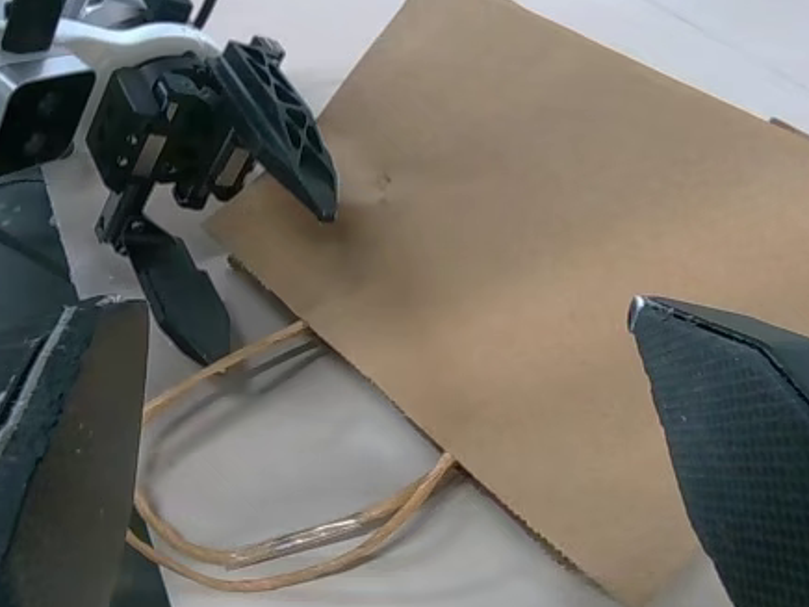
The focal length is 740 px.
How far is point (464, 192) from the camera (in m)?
0.26
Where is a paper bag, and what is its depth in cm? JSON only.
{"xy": [533, 179], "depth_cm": 25.1}
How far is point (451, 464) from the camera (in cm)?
23.6
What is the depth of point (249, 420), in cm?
26.7
